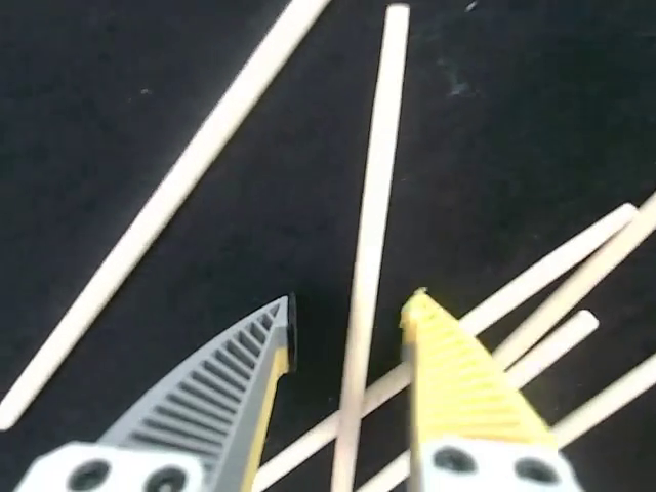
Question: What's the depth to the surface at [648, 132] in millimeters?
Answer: 107 millimetres

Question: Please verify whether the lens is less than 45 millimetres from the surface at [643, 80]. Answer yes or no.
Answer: no

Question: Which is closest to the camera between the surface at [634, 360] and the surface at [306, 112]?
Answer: the surface at [306, 112]

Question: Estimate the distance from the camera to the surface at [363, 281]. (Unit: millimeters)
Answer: 118 millimetres

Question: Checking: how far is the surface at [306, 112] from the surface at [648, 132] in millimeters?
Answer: 79 millimetres

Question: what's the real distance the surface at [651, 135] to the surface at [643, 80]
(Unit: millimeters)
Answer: 13 millimetres

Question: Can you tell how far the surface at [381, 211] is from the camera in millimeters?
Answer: 113 millimetres

